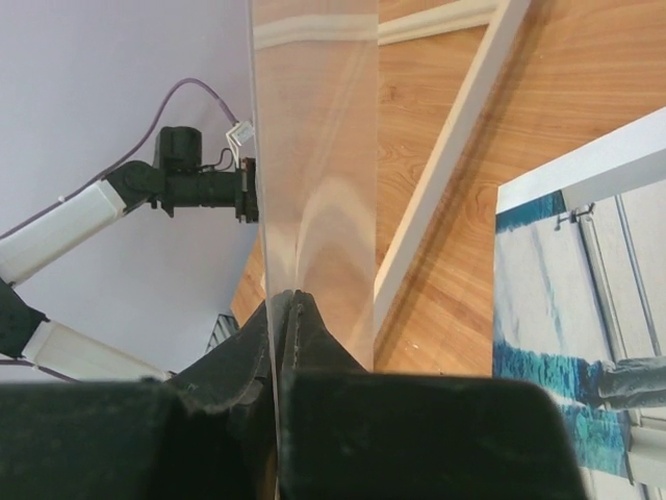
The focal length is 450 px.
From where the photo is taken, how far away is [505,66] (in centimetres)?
42.9

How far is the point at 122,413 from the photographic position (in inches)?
1.21

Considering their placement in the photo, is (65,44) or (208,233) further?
(208,233)

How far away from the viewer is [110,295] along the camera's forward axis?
852 mm

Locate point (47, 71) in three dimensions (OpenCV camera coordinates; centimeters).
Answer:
(-47.3, -29.6, 70.0)

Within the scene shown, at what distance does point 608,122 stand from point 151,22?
0.721 m

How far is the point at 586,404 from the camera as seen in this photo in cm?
28.6

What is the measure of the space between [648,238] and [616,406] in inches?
3.94

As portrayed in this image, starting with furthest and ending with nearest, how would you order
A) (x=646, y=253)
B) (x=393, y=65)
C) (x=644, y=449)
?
1. (x=393, y=65)
2. (x=646, y=253)
3. (x=644, y=449)

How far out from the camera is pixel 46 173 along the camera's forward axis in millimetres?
743

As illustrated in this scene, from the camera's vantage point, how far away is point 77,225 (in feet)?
1.872

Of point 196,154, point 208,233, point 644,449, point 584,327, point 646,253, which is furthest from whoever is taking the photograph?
point 208,233

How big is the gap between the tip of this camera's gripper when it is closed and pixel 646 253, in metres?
0.236

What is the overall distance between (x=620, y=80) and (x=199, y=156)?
54.0cm

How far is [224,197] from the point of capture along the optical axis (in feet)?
2.207

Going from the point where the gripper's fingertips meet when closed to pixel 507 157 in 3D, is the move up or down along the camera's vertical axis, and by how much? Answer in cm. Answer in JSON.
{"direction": "up", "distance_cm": 10.0}

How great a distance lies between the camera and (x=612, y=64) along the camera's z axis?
13.73 inches

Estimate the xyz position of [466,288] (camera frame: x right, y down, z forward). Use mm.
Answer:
(120, 34, 412)

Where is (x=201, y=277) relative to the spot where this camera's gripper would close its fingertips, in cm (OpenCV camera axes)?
(-26.2, 4.1, 77.5)

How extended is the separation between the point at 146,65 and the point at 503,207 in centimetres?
66.6

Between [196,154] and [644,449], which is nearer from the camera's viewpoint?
[644,449]

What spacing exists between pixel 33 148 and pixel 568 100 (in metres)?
0.787

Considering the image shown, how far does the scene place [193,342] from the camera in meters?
0.962

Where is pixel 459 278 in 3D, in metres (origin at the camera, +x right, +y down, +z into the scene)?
(0.116, 0.026, 0.421)

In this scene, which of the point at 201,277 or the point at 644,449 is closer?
the point at 644,449

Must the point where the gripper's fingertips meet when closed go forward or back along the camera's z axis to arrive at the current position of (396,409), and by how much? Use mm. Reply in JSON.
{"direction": "back", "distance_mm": 116}

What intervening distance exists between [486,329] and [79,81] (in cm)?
74.4
